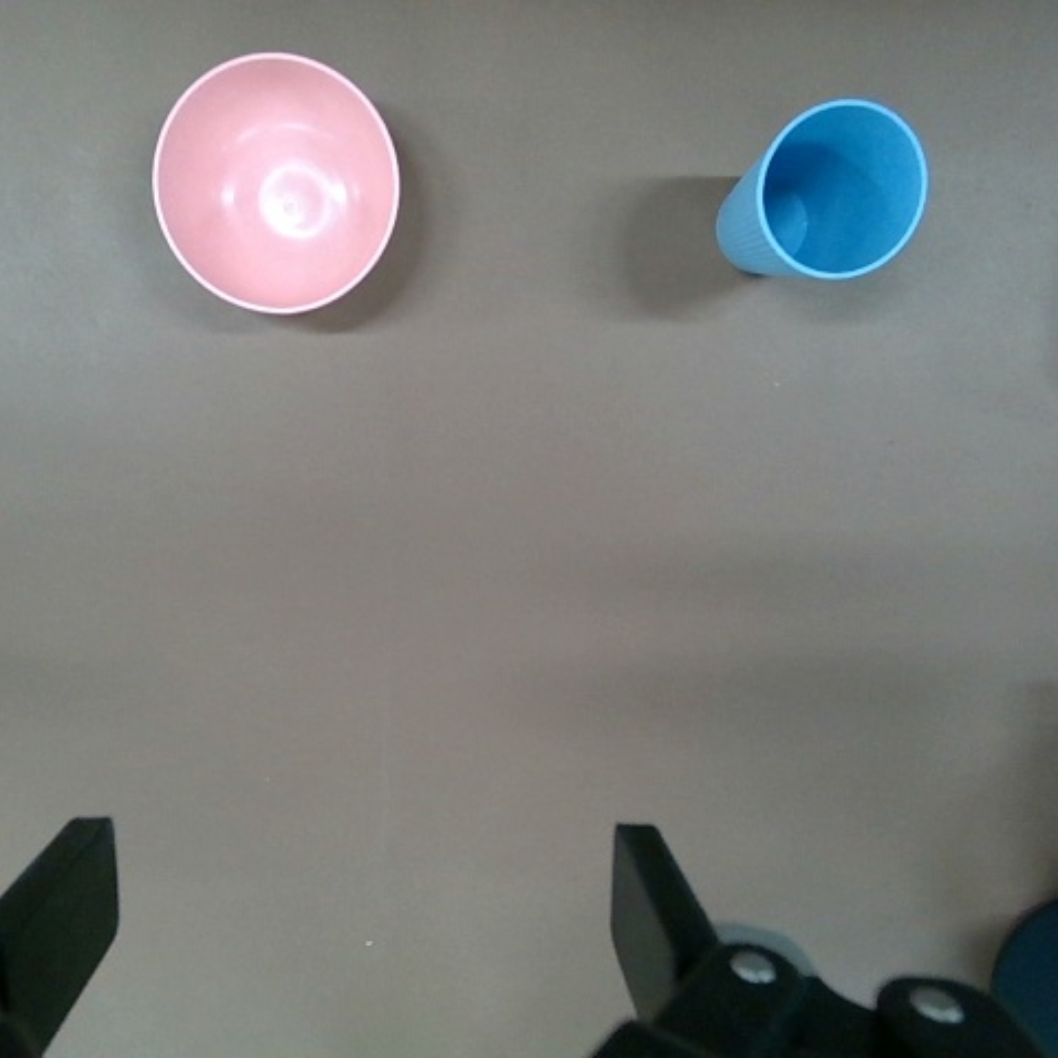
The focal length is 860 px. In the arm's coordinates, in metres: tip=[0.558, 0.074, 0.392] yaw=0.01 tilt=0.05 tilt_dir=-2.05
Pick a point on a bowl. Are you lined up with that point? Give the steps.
Bowl: pixel (274, 155)
Going straight down, the gripper lands at: (420, 527)
Offset right in the image ~ -0.083 m
Offset up in the image ~ 0.224 m
Image right, in the arm's axes = (cos(yaw), sin(yaw)) = (cos(0.01), sin(0.01)) = (1.000, 0.010)
Image up, in the arm's axes = (-sin(yaw), cos(yaw)) = (-0.010, 1.000)
Move = offset right * image right + offset up * image up = -0.083 * (1.000, 0.010) + 0.224 * (-0.010, 1.000) = (-0.085, 0.223) m
Target = tip + move = (0.558, 0.074) + (-0.085, 0.223) = (0.473, 0.297) m
Distance to move = sqrt((-0.085)**2 + 0.223**2) = 0.239 m
Lined up (within 0.02 m)? 0.239 >= 0.02, so no
